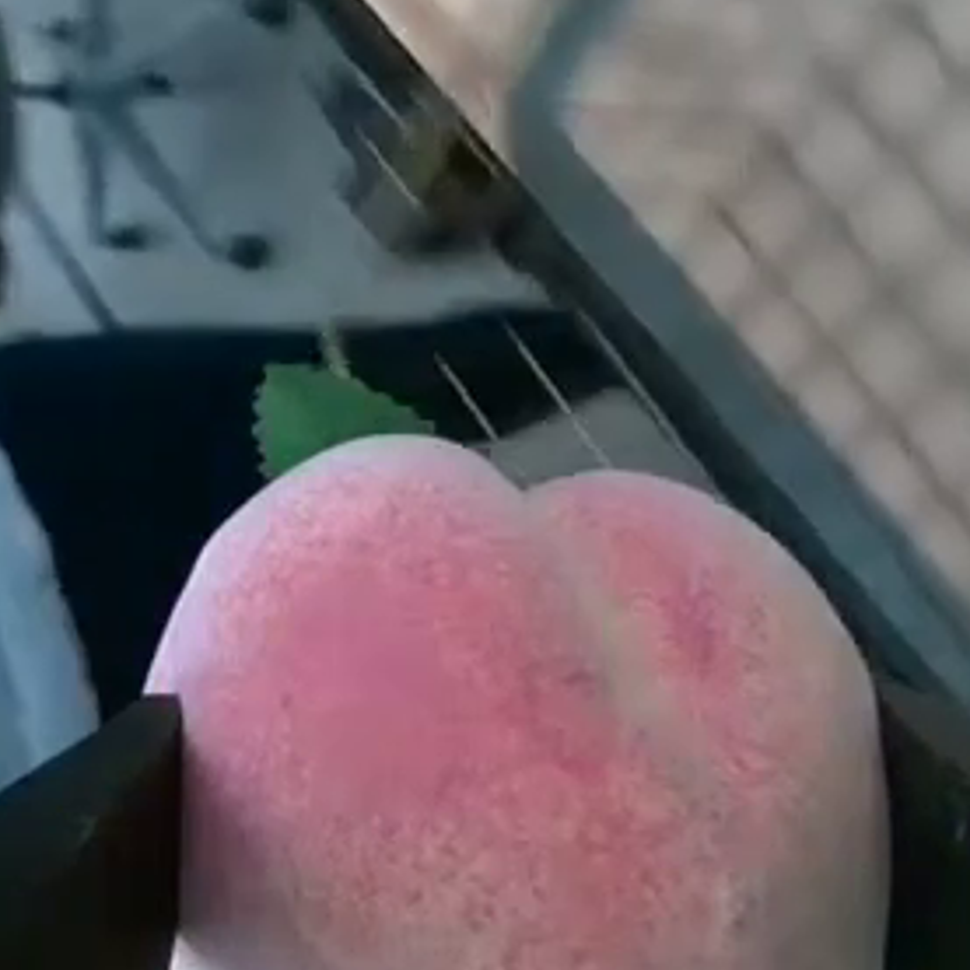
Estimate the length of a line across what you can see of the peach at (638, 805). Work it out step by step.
Physical span ≈ 5.7 cm
Opposite edges: (187, 805), (887, 805)
Span in pixels = 887 - 187 = 700 px
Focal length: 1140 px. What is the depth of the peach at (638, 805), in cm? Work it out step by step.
Distance = focal length · physical span / span in pixels = 1140 · 5.7 / 700 = 9.3 cm
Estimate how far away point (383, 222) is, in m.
0.392
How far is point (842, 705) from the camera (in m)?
0.094
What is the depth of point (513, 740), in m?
0.091
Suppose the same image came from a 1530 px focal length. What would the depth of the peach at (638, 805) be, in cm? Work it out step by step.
Distance = focal length · physical span / span in pixels = 1530 · 5.7 / 700 = 12.5 cm
